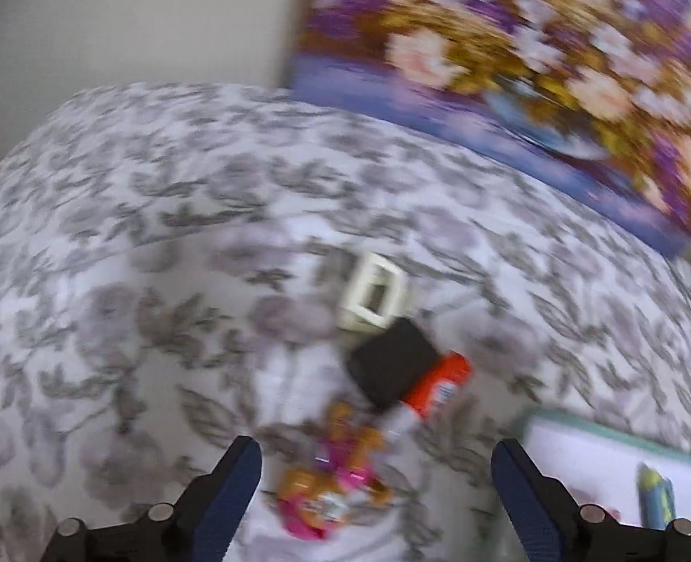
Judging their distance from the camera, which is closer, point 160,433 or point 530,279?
point 160,433

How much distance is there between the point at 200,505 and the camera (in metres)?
0.068

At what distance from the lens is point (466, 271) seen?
0.287 metres

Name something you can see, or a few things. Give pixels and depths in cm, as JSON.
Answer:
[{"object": "red-and-white tube", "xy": [432, 390], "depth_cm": 20.6}, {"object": "black block", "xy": [391, 368], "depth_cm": 20.6}, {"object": "teal-rimmed white tray", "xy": [569, 420], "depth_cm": 19.6}, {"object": "pink-and-orange toy", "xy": [328, 494], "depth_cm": 15.7}]

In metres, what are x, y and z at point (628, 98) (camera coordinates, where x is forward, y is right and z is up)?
(0.263, 0.302, 0.227)

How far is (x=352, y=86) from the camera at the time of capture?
0.385 m

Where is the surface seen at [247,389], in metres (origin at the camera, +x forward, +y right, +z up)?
(0.218, -0.065, -0.069)

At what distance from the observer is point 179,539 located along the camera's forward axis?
2.29 inches

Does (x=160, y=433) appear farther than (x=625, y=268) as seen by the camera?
No

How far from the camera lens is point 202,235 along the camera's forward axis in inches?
10.58

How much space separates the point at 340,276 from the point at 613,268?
31.0 centimetres

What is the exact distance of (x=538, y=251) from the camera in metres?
0.309

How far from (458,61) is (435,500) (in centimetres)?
41.5

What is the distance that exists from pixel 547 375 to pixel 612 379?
0.082 m

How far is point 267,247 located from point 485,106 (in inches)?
11.37

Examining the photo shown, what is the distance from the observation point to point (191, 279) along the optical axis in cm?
26.0

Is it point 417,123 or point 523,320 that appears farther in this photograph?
point 417,123

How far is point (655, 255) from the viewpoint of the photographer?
35.4 cm
